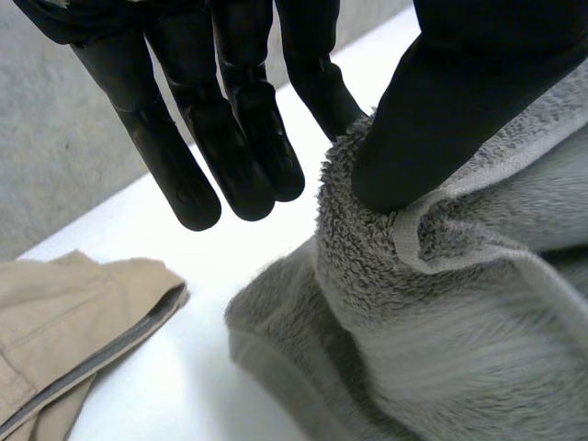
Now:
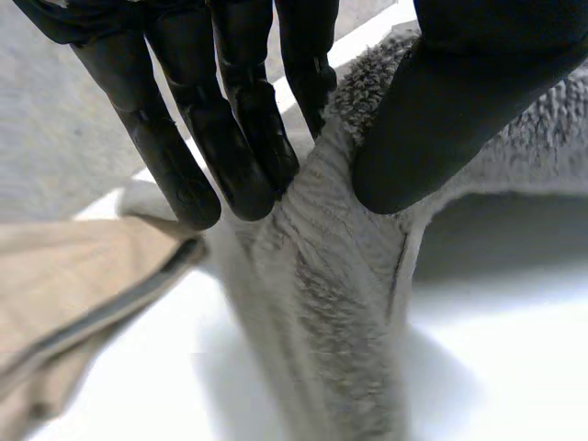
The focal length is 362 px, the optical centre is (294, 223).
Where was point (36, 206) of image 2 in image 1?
[25, 217]
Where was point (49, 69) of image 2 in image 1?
[40, 85]
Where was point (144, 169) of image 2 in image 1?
[135, 181]
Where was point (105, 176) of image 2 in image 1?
[94, 189]
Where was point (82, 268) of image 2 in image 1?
[75, 318]
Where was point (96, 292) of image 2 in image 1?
[88, 341]
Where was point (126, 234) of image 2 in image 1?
[116, 280]
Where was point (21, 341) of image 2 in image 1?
[19, 393]
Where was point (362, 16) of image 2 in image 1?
[355, 32]
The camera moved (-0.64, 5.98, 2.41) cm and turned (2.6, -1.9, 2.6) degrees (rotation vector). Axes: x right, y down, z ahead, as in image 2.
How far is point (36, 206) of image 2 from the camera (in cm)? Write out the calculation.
In image 1: (25, 217)
Lens distortion: small
Corrected for the turn = (25, 217) rotated by (-2.6, 1.9, -2.6) degrees = (43, 245)
Shift in y = 245 − 206 = 39 px
Pixels from centre = 245 − 223 = 22 px
Depth = (focal length × move down − pixels from centre × move ahead) / shift = (362 × 5.98 − 22 × 2.41) / 39 = (2164.76 − 53.02) / 39 = 2111.74 / 39 = 54.1 cm
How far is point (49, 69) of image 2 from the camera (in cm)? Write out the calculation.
In image 1: (40, 85)
Lens distortion: small
Corrected for the turn = (40, 85) rotated by (-2.6, 1.9, -2.6) degrees = (56, 117)
Shift in y = 117 − 69 = 48 px
Pixels from centre = 117 − 223 = -106 px
Depth = (focal length × move down − pixels from centre × move ahead) / shift = (362 × 5.98 − (-106) × 2.41) / 48 = (2164.76 − (-255.46)) / 48 = 2420.22 / 48 = 50.4 cm
